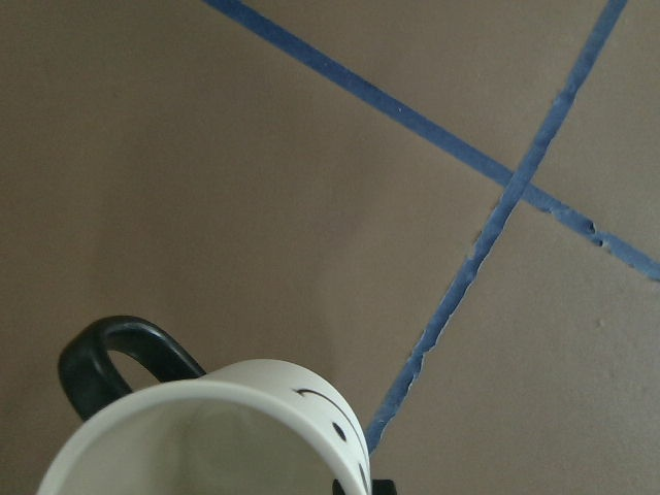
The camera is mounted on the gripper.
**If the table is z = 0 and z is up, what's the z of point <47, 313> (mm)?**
0 mm

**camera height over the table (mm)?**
236 mm

